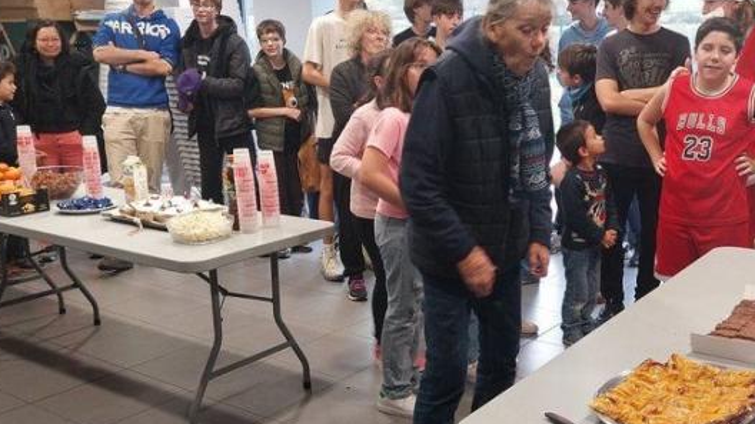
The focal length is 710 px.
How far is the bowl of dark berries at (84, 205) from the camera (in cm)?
268.4
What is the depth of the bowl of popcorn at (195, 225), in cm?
229.3
